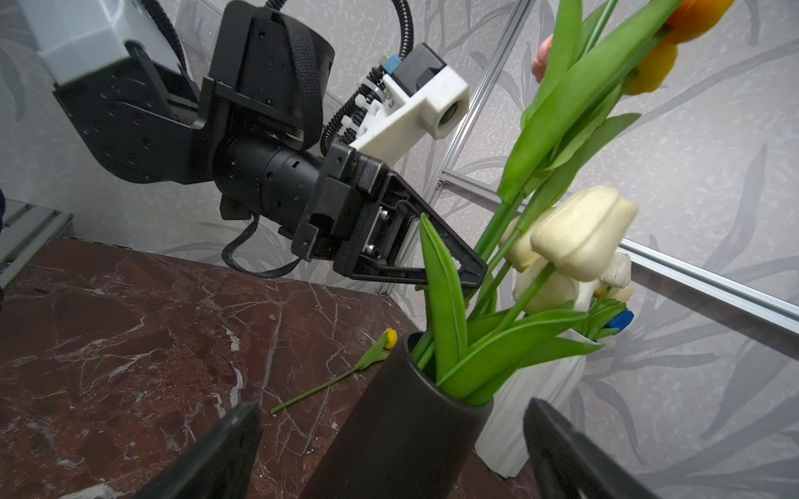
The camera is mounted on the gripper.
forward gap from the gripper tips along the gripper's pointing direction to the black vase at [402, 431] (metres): 0.043
